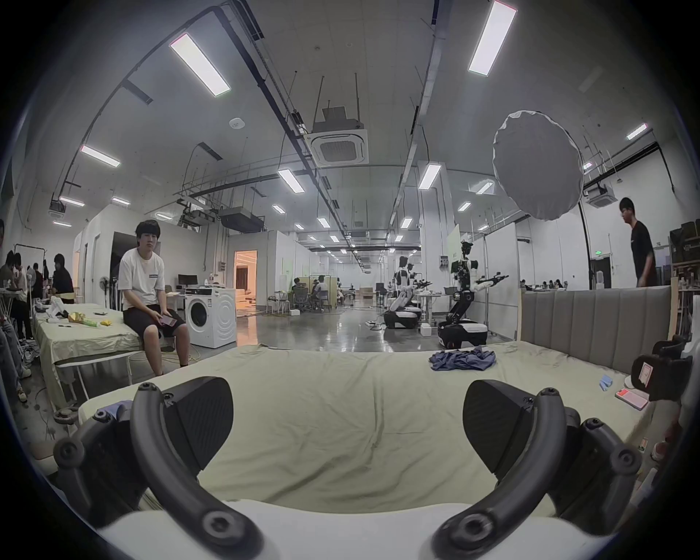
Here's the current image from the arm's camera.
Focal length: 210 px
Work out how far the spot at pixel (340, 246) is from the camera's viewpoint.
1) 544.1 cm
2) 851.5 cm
2) 851.5 cm
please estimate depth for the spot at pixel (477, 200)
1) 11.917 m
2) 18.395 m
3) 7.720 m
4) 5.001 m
3) 7.720 m
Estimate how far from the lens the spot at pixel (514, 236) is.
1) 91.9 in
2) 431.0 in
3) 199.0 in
1) 91.9 in
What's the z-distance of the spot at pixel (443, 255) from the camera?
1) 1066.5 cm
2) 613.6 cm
2) 613.6 cm
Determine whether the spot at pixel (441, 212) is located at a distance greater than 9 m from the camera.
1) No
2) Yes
1) No
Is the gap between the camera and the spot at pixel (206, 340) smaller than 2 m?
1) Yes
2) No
2) No
